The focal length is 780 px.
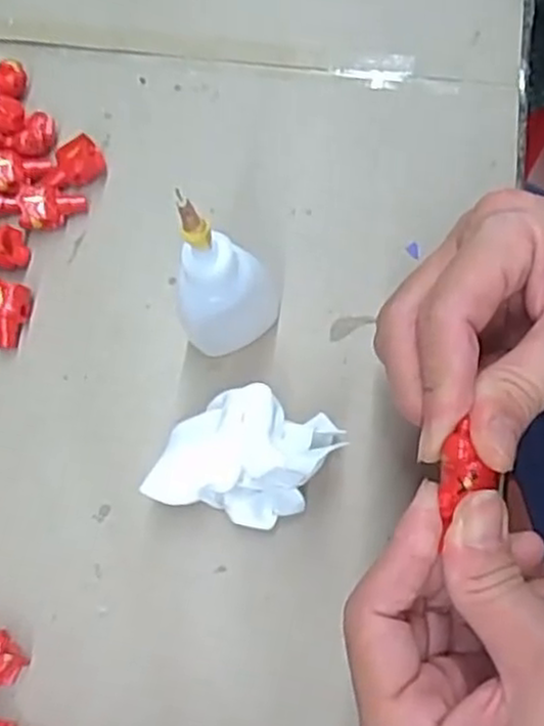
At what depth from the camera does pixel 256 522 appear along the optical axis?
0.268m

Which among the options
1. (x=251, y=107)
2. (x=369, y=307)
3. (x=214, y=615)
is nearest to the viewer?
(x=214, y=615)

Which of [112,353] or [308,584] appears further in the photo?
[112,353]

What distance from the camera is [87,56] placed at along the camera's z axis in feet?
1.121

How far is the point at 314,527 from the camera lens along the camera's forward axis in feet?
0.900

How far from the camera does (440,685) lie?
20.1 centimetres

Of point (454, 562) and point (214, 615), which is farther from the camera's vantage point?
point (214, 615)

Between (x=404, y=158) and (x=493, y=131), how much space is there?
0.038 m

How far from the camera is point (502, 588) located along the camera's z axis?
20.1 centimetres

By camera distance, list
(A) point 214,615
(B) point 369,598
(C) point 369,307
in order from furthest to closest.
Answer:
(C) point 369,307, (A) point 214,615, (B) point 369,598

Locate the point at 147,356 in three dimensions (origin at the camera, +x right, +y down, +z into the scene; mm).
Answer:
(-47, -2, 299)

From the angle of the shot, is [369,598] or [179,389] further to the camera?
[179,389]

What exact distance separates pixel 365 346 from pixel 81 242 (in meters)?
0.120

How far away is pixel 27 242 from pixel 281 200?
0.102 meters

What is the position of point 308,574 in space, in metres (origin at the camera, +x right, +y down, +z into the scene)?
(0.013, 0.074, 0.270)

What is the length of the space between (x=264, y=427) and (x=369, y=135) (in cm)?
13.8

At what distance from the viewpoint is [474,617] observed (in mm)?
203

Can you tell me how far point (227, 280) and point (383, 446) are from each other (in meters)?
0.085

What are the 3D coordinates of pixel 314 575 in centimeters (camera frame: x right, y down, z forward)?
(1.5, 7.4, 27.0)

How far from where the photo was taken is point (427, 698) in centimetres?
19.4

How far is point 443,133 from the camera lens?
317 mm

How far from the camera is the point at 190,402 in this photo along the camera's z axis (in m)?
0.292

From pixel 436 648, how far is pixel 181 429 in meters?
0.108
